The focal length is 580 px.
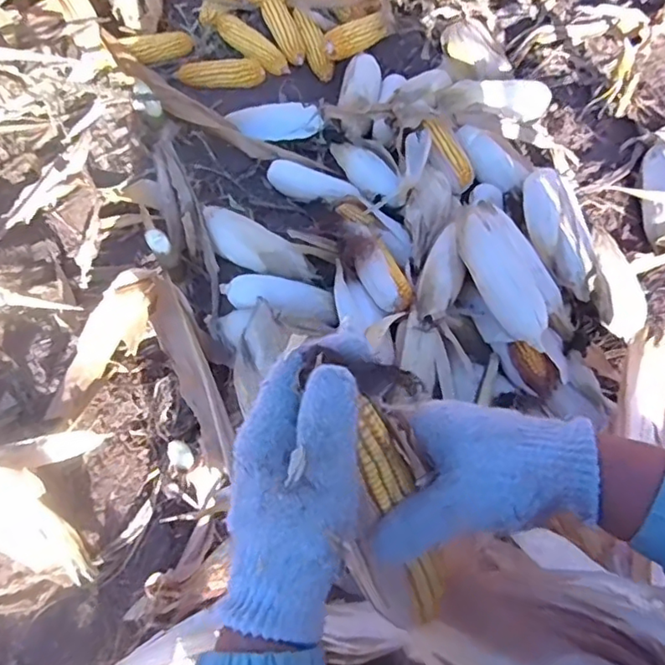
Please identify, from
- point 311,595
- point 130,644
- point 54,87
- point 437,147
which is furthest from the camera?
point 54,87

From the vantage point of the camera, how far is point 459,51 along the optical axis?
1106 mm

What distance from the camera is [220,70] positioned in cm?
113.4

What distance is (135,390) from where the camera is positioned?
2.870 ft

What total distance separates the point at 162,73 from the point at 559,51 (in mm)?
781

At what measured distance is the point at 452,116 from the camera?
3.187 feet

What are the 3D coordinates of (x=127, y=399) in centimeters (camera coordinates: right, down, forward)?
(-30.6, 10.1, 87.0)

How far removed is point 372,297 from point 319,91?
0.541 m

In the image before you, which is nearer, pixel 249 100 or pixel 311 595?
pixel 311 595

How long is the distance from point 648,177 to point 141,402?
2.846 feet

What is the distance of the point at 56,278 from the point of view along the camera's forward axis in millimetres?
972

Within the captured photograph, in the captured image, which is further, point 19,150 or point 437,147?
point 19,150

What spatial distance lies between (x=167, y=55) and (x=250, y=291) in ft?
1.945

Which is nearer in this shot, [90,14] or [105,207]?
[105,207]

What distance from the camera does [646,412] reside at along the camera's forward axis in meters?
0.728

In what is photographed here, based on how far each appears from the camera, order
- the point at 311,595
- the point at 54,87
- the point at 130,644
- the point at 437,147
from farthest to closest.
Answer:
the point at 54,87, the point at 437,147, the point at 130,644, the point at 311,595

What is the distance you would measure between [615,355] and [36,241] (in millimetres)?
966

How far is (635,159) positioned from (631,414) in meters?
0.475

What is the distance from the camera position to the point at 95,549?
794 millimetres

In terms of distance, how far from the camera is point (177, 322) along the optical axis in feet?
2.692

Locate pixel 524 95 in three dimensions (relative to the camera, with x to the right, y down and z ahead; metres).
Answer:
(0.338, -0.416, 1.026)

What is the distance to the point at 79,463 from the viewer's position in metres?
0.839

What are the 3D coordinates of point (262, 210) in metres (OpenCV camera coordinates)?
(-0.120, -0.209, 0.998)
